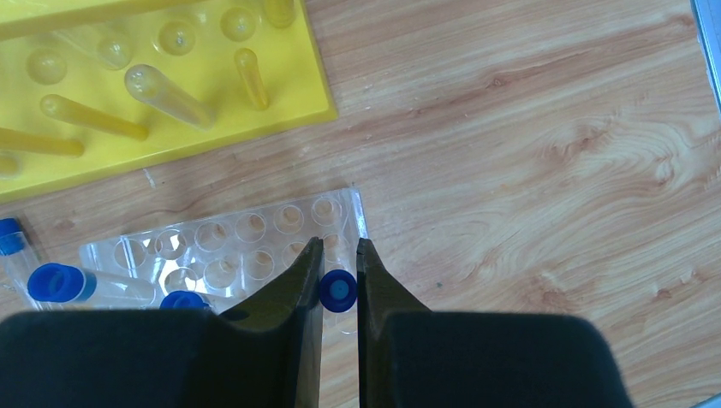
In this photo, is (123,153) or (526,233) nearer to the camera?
(123,153)

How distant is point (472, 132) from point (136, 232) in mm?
203

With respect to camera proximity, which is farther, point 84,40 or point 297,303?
point 84,40

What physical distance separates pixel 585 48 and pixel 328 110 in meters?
0.173

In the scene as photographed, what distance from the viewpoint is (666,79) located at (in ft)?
0.801

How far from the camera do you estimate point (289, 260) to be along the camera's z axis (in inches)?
8.41

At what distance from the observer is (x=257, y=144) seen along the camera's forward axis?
0.208m

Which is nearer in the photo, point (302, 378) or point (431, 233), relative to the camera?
point (302, 378)

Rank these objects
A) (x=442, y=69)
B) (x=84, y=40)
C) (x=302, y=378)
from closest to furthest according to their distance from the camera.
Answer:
(x=302, y=378) < (x=84, y=40) < (x=442, y=69)

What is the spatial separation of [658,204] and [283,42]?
26.3cm

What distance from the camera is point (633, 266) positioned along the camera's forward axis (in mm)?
247

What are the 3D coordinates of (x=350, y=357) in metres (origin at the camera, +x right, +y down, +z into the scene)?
(-0.006, 0.093, 0.222)

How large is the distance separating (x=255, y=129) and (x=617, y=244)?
0.242 m

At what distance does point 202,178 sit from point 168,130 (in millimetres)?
31

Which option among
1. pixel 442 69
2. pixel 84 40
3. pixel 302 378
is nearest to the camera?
pixel 302 378

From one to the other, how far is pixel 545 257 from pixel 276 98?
19.3 cm

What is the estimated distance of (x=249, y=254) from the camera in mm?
210

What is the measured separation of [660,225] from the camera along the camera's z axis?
0.249 meters

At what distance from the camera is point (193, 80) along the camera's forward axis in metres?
0.189

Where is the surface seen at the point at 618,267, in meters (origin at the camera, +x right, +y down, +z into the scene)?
(0.173, 0.042, 0.245)

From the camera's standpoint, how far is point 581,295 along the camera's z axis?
24.2 cm

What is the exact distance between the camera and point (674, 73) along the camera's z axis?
245 mm

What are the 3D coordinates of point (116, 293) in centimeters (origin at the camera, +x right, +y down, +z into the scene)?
(-13.3, 4.9, 19.8)
